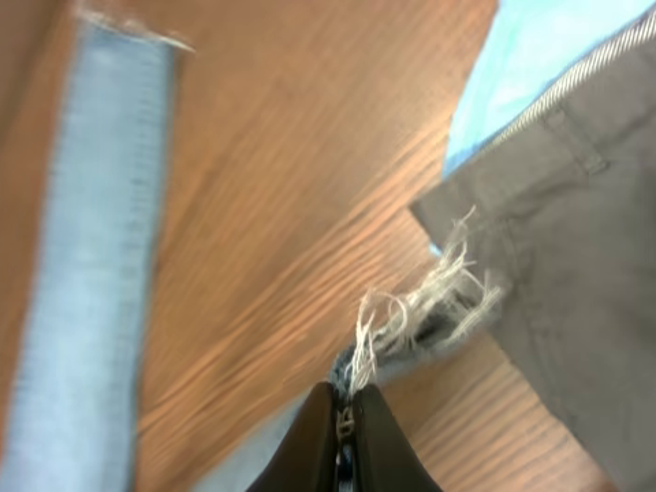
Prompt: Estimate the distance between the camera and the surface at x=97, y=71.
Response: 441 millimeters

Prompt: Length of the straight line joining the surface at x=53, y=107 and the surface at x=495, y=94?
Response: 444 millimeters

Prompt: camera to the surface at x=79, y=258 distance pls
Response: 490 millimeters

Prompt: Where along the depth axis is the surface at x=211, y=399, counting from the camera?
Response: 438 millimeters

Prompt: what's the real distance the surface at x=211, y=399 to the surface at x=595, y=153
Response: 387 millimeters

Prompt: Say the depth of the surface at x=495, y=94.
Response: 289 millimeters

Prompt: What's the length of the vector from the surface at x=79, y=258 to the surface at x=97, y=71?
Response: 197 millimeters

